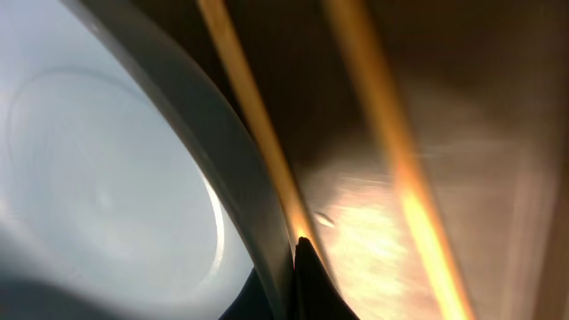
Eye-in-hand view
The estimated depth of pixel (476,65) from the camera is 91 millimetres.
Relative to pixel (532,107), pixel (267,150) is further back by 31 millimetres.
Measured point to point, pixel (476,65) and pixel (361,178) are 54 millimetres apart.
